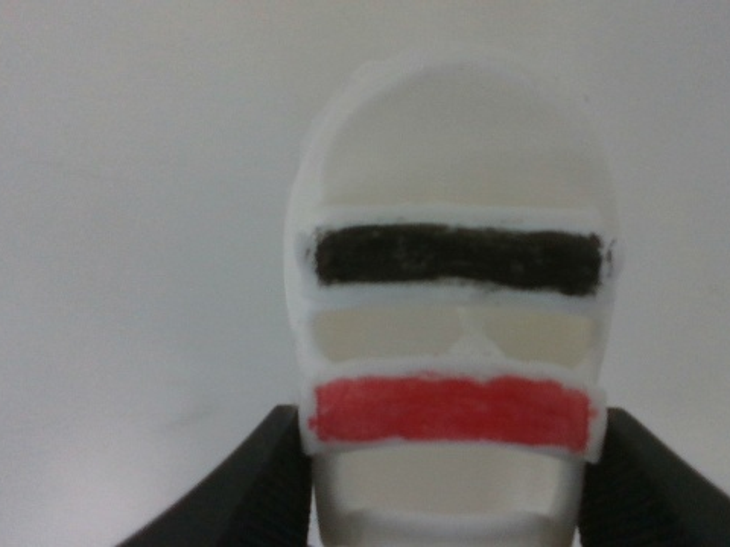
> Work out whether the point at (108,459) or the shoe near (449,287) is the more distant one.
The point at (108,459) is more distant.
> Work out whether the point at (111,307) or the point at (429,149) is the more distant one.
The point at (111,307) is more distant.
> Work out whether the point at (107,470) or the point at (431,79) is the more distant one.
The point at (107,470) is more distant.
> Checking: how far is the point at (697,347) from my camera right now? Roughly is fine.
I'd estimate 208 millimeters.
